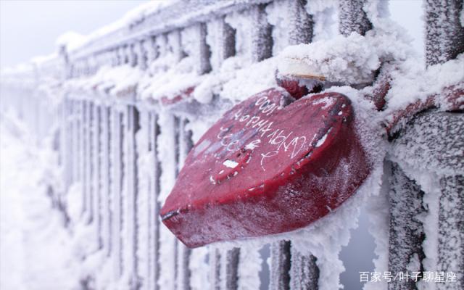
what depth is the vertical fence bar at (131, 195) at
43.9 centimetres.
